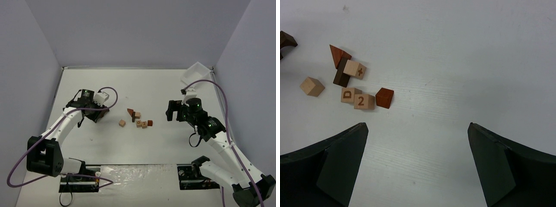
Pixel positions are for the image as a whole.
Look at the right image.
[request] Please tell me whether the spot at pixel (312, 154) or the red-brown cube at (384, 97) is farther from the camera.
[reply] The farther one is the red-brown cube at (384, 97).
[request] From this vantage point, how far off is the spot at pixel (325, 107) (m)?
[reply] I'd say 0.381 meters.
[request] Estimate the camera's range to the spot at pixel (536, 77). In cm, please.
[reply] The camera is 31.3 centimeters from the spot at pixel (536, 77).
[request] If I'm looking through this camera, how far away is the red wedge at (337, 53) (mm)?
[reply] It's 357 millimeters away.
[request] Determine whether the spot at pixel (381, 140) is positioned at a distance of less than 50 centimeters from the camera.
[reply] Yes.
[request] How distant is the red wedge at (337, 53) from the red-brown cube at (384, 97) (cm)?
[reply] Estimated: 14.1 centimeters.
